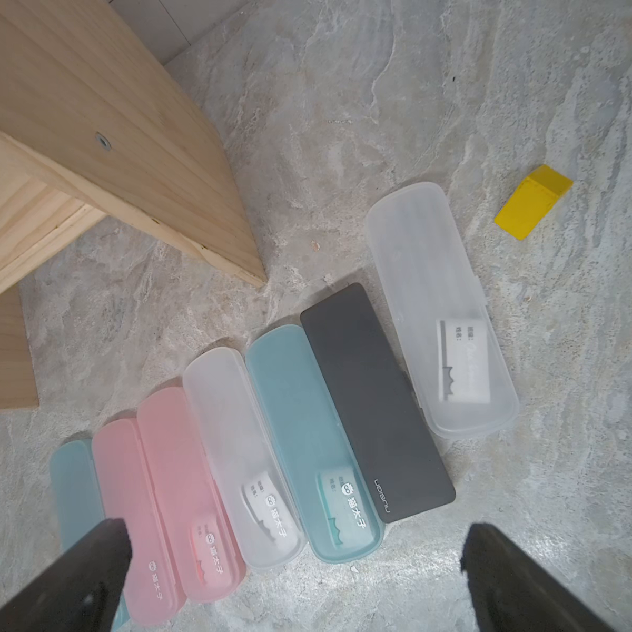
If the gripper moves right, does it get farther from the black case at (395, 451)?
Nope
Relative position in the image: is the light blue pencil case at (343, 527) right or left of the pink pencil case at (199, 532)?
right
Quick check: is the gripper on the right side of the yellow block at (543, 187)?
Nope
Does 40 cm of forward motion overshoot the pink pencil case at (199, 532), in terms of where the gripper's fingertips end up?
Yep
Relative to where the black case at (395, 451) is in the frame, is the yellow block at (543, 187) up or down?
up
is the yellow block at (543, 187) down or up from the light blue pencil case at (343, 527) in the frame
up
